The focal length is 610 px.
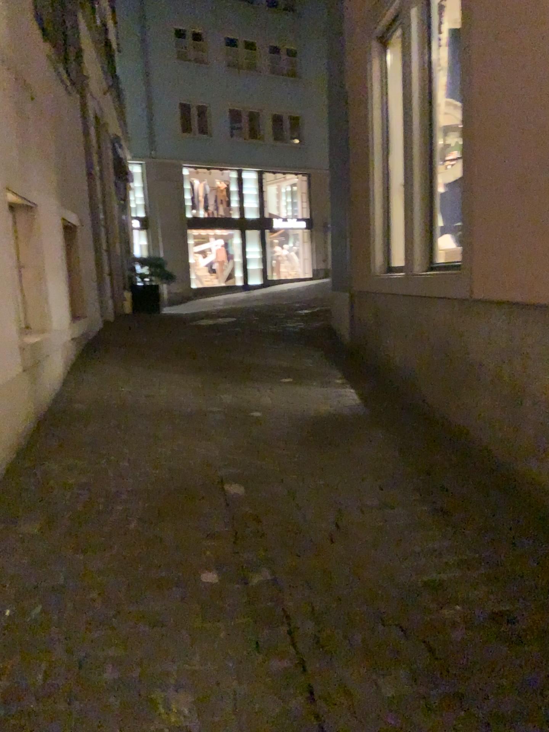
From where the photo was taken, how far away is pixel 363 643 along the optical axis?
198 centimetres

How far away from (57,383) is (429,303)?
2.96 meters

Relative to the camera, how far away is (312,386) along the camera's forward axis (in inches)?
193

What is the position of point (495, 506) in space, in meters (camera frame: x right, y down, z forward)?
(1.01, 0.68, 2.79)

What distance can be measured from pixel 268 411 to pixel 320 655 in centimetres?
247

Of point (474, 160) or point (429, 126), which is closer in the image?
point (474, 160)

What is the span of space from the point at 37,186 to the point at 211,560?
11.0 ft

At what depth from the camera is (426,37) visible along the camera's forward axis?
14.5 feet

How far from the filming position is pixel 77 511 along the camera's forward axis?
292cm

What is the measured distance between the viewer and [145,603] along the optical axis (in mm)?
2221

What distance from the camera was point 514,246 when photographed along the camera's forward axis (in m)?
2.91

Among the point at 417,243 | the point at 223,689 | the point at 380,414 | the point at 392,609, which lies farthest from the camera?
the point at 417,243

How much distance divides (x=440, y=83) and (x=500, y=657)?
147 inches

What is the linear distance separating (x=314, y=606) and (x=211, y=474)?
1.27 meters

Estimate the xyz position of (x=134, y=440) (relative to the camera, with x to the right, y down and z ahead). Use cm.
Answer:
(-88, 52, 384)

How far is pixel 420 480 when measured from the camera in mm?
3115

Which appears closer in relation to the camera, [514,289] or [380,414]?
[514,289]

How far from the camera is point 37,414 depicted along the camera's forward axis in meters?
4.18

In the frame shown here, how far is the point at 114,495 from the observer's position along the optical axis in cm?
310

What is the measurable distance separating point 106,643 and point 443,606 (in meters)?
1.16

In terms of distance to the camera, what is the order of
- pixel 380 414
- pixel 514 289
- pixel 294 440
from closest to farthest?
pixel 514 289, pixel 294 440, pixel 380 414

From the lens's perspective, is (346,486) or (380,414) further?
(380,414)

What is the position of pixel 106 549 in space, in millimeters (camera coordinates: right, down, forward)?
(-715, 815, 2596)
